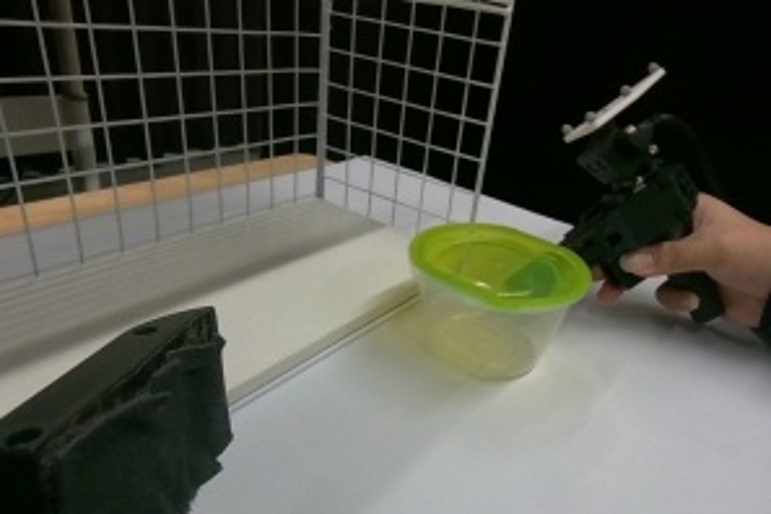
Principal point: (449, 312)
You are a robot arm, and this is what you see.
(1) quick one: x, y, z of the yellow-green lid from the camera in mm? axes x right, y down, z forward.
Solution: (28, -32, 369)
